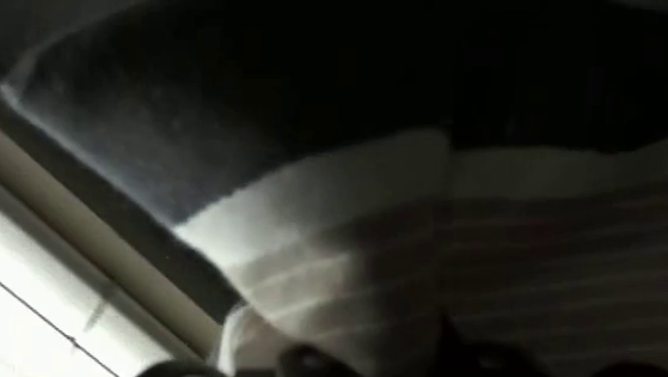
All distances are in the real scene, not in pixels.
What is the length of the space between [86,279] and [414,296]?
33.8cm

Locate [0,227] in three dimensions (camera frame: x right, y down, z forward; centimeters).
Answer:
(-16.0, 1.9, 40.4)

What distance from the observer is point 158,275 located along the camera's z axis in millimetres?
445

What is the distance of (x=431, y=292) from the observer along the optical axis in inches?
5.33

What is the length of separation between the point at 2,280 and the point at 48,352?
0.183 ft

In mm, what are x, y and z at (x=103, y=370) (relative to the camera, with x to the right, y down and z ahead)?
(-128, 101, 471)

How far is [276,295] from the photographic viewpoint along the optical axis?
13.4 cm

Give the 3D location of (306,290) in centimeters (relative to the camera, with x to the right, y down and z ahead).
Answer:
(-0.4, 1.5, 13.2)

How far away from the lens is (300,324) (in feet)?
0.439

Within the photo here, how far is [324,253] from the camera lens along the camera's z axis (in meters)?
0.130

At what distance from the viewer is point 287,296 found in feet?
0.438

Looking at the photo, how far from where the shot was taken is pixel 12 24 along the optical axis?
0.344 meters

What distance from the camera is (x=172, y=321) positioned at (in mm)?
473

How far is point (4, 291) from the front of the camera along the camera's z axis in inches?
16.75
